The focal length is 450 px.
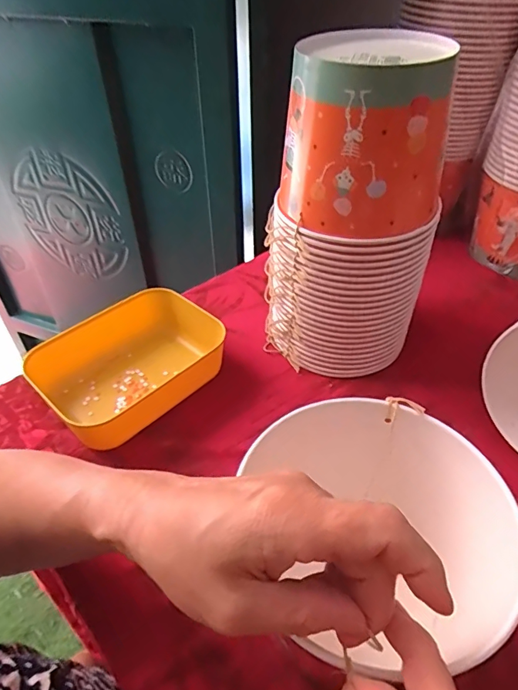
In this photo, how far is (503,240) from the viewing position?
25.25 inches

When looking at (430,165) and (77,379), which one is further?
(77,379)

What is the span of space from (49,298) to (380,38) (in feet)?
3.43

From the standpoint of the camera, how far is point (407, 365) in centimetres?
52.4

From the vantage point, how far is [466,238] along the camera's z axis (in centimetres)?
72.3

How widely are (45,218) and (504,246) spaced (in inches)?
34.93

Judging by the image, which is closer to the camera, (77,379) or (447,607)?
(447,607)

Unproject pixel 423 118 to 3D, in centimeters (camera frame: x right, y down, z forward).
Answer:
(12.8, -17.7, 34.9)

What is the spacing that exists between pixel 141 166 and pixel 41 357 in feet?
1.37

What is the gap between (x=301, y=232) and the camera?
1.380ft

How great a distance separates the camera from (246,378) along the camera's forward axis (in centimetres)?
53.0

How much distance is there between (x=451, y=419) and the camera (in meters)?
0.48

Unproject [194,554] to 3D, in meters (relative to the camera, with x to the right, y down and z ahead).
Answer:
(-0.026, 0.085, 0.183)

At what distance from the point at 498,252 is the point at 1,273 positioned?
1.15 m

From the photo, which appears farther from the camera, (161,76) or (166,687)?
(161,76)

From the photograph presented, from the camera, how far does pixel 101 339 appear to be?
1.728ft

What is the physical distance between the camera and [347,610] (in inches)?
7.47

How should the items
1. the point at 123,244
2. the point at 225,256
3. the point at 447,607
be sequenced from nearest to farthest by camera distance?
the point at 447,607 → the point at 225,256 → the point at 123,244

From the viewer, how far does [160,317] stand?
552 mm

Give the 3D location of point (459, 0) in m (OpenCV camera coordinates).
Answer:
(0.242, -0.416, 0.542)

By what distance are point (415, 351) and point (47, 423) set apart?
0.42 meters

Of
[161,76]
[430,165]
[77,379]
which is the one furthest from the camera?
[161,76]

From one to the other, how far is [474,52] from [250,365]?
0.49 metres
